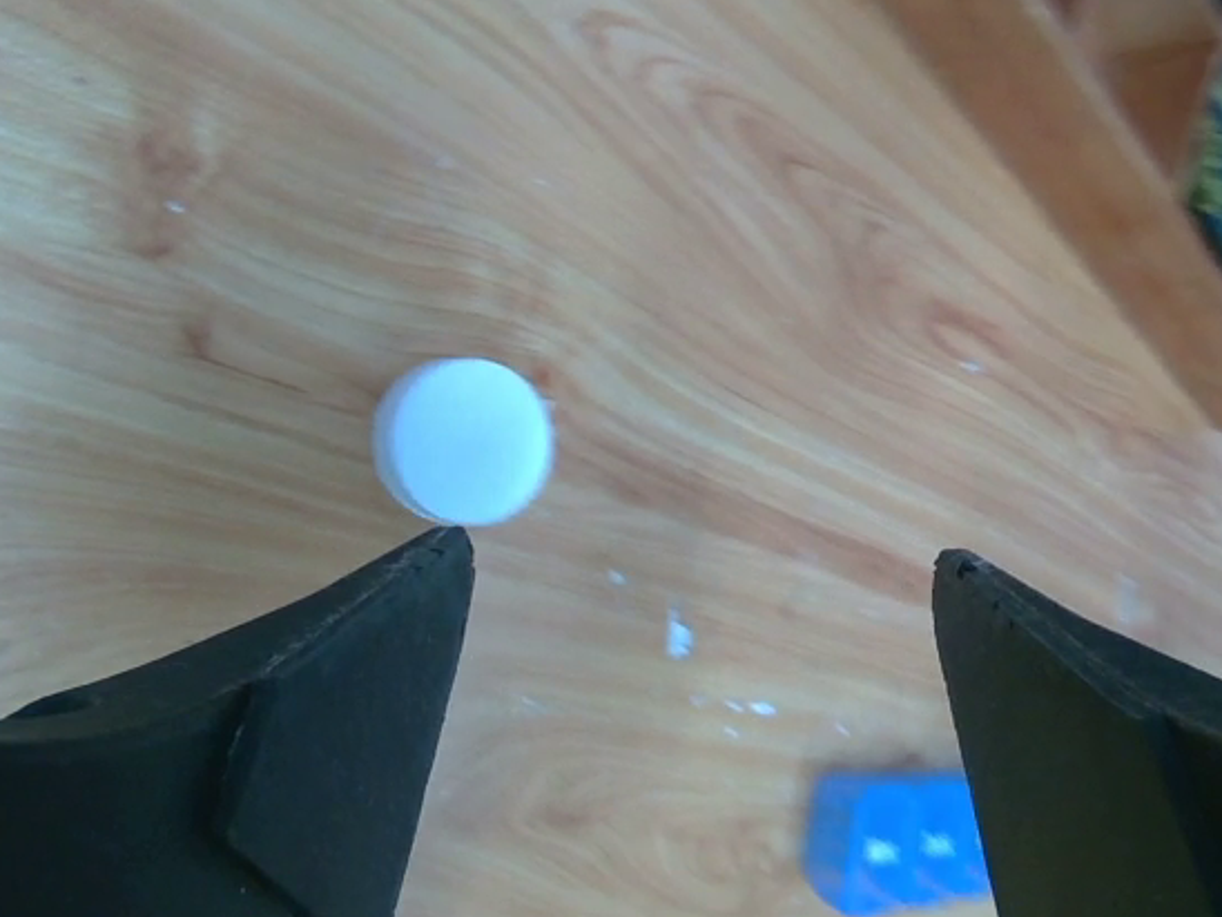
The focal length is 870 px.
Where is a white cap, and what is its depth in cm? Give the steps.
Location: (462, 436)
Endpoints: (373, 442), (554, 442)
Span in the image = 554 − 373 = 181 px
Physical span ≈ 4.2 cm
Distance = focal length × physical span / span in the image = 870 × 4.2 / 181 = 20.2 cm
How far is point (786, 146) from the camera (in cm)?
27.3
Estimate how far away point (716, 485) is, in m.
0.260
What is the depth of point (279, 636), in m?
0.096
